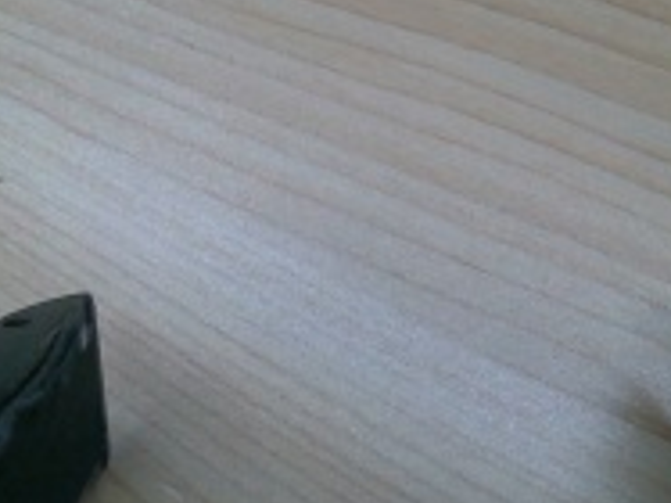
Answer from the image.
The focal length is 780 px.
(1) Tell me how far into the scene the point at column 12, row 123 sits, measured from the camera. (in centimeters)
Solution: Roughly 13.2 centimeters
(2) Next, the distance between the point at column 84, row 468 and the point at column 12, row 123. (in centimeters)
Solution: Roughly 6.9 centimeters
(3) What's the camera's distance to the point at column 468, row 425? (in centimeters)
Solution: Roughly 10.6 centimeters
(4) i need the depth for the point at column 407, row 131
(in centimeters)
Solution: Roughly 13.1 centimeters
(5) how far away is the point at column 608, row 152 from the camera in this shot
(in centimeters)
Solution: Roughly 13.0 centimeters
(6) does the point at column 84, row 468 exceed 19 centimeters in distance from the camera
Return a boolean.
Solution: False
